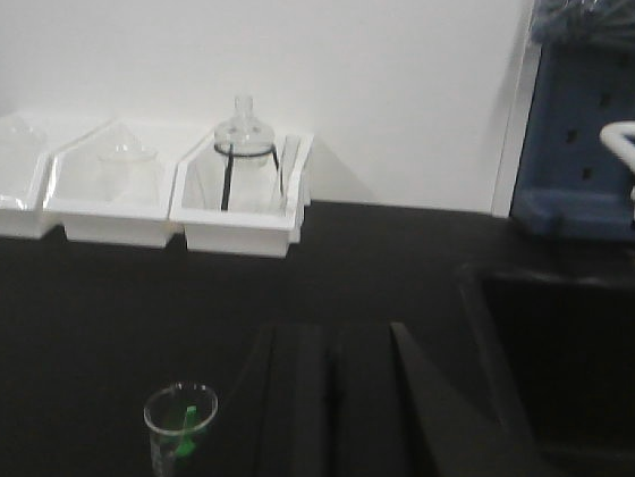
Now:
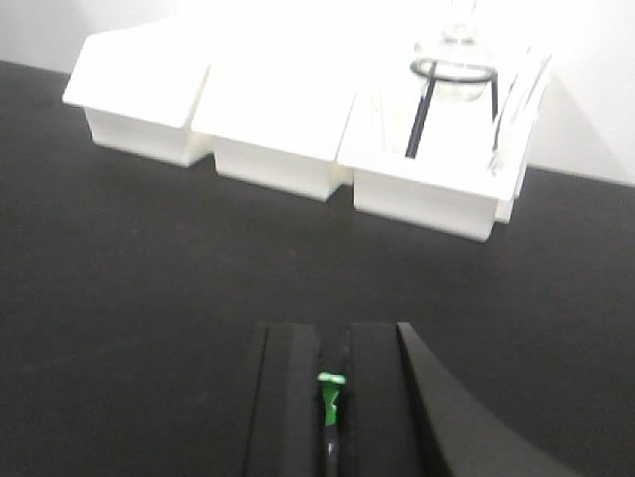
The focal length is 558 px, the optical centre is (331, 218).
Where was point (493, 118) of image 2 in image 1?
[277, 176]
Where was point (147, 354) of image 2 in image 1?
[54, 377]
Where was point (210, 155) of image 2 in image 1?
[59, 227]
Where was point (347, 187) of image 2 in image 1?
[180, 235]
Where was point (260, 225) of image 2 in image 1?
[116, 276]
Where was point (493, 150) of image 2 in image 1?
[281, 197]
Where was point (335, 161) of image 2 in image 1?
[167, 219]
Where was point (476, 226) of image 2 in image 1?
[277, 249]
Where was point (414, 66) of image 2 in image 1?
[216, 147]
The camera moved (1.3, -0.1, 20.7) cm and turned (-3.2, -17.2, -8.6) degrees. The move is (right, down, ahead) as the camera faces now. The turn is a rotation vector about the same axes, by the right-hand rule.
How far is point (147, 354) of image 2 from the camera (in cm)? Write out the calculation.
In image 1: (54, 377)
Lens distortion: small
With the camera's turn undone = (54, 377) rotated by (3.2, 17.2, 8.6) degrees = (227, 304)
Shift in x = 227 - 147 = 80 px
Pixels from centre = 227 - 331 = -104 px
Depth = (focal length * move right - pixels from centre * move ahead) / shift = (558 * 1.3 - (-104) * 20.7) / 80 = (725.4 - (-2152.8)) / 80 = 2878.2 / 80 = 36.0 cm
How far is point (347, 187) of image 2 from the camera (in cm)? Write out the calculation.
In image 1: (180, 235)
Lens distortion: small
With the camera's turn undone = (180, 235) rotated by (3.2, 17.2, 8.6) degrees = (352, 194)
Shift in y = 194 - 187 = 7 px, too small to triangulate
Depth by eye: about 57.3 cm
